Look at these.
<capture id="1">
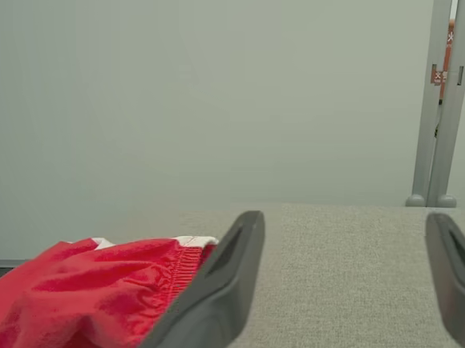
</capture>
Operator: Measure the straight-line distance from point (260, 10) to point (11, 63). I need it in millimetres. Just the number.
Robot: 452
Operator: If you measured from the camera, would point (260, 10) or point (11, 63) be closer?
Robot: point (260, 10)
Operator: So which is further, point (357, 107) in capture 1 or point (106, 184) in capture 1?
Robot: point (106, 184) in capture 1
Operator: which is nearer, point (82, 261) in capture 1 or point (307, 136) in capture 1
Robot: point (82, 261) in capture 1
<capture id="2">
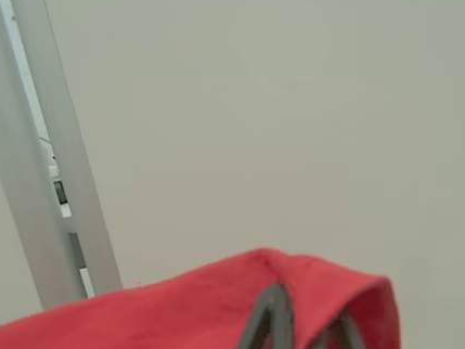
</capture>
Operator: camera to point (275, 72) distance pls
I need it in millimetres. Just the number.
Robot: 445
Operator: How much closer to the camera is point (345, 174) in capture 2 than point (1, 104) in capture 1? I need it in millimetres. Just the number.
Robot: 401
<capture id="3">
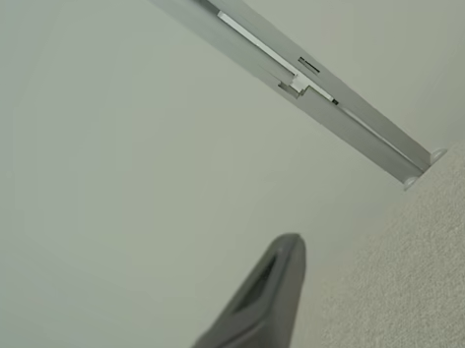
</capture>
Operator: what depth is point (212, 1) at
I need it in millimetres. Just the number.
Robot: 729
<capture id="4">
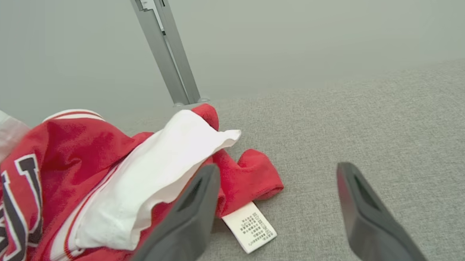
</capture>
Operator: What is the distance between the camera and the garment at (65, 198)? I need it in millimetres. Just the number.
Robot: 214
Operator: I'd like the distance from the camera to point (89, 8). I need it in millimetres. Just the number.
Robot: 679
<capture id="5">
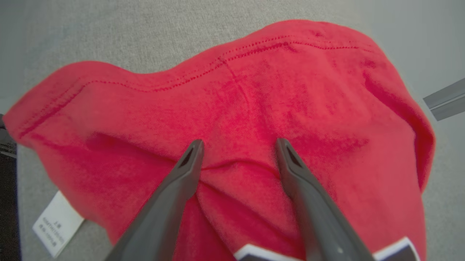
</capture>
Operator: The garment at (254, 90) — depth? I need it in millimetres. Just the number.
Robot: 116
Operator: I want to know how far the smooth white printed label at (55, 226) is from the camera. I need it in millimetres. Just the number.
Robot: 97
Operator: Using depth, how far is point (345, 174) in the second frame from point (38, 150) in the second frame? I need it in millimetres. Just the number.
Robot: 267
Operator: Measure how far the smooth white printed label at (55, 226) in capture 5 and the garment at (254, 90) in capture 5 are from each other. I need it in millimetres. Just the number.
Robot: 143
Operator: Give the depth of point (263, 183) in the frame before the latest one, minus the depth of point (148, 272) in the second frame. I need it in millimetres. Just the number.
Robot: -258
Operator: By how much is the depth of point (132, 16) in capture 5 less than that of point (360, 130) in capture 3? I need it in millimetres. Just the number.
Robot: 600
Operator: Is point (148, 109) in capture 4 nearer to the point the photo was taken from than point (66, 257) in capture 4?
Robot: no
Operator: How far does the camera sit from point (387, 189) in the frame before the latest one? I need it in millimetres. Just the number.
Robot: 203
